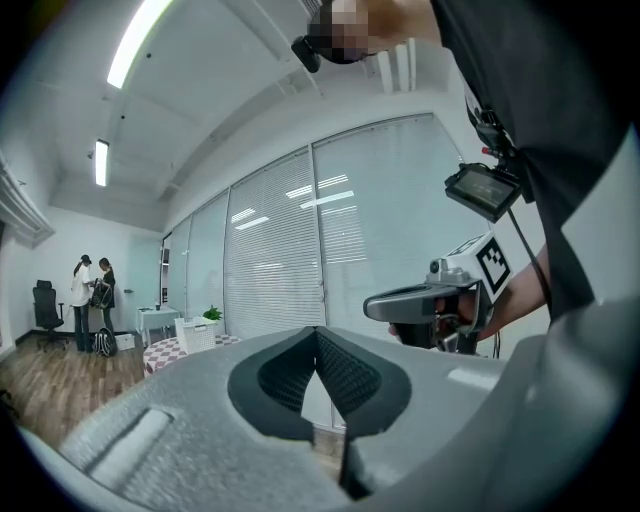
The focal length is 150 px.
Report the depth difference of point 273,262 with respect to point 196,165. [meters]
-1.19 m
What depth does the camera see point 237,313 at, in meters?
1.31 m
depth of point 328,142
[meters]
1.15 m
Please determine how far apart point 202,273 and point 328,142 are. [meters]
2.06 m
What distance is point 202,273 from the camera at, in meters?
1.66 m
